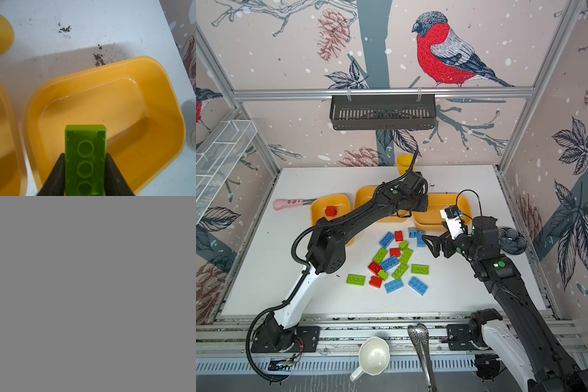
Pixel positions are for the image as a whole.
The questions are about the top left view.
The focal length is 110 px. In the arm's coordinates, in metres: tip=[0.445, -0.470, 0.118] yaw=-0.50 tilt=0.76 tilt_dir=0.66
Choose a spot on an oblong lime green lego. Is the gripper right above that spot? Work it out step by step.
Oblong lime green lego: at (85, 135)
Spot straight below the gripper: (83, 159)
Gap right in the image ≈ -0.005 m
Gap up in the image ≈ 0.019 m
Image right, in the arm's axes = (cos(yaw), sin(yaw)) = (cos(-0.50), sin(-0.50)) = (0.878, -0.479)
Image up, in the arm's axes = (-sin(yaw), cos(yaw)) = (0.479, 0.878)
Move = gap right × image right + gap up × image up = -0.005 × (0.878, -0.479) + 0.019 × (0.479, 0.878) = (0.005, 0.019) m
New position = tip + move = (0.445, -0.470) + (0.005, 0.019) = (0.450, -0.451) m
Length of the move = √(0.005² + 0.019²) = 0.01965 m
Lined up (within 0.02 m)? 0.01965 < 0.02, so yes
